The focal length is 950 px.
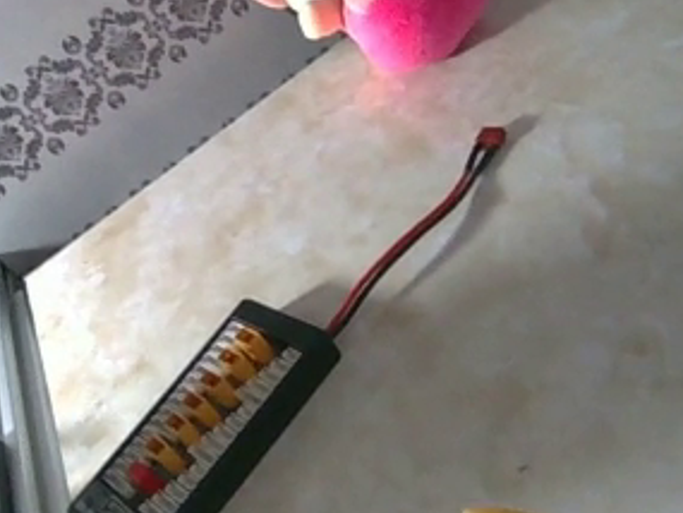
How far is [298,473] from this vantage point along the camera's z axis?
1.414ft

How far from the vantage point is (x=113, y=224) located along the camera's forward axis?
0.664 meters

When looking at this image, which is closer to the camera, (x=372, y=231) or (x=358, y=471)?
(x=358, y=471)

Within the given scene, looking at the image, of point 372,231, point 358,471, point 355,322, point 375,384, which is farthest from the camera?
point 372,231

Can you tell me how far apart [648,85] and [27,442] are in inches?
15.44

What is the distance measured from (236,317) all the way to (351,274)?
65mm

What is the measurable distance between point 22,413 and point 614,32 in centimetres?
40.8

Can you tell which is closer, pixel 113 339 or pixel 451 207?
pixel 451 207

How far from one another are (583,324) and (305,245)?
179mm

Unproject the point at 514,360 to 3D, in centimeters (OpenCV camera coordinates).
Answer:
(7.2, 4.4, 41.9)

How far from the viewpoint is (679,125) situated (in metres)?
0.467

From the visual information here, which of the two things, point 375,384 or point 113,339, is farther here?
point 113,339

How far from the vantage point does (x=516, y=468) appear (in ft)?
1.259

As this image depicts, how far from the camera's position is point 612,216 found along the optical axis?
448 mm

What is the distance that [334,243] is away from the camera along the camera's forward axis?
1.745 feet

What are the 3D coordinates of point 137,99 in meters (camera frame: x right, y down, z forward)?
(-0.158, -0.122, 0.716)

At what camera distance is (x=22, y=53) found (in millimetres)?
664

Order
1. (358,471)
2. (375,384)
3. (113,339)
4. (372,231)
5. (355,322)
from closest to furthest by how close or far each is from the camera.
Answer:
(358,471) < (375,384) < (355,322) < (372,231) < (113,339)

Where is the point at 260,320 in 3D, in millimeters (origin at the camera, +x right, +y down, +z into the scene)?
(-42, 32, 484)

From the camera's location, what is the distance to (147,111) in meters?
0.724

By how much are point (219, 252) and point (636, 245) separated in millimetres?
250

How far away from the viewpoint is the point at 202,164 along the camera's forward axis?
2.180ft

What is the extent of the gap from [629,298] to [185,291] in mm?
262
